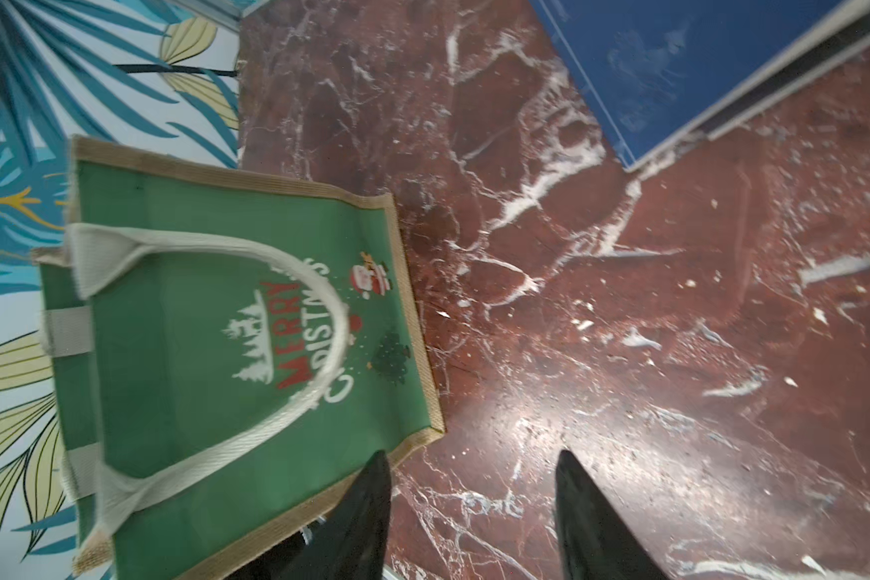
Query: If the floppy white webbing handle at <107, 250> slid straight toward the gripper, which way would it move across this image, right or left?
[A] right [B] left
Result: A
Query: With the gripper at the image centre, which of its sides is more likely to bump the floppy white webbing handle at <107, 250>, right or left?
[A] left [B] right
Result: A
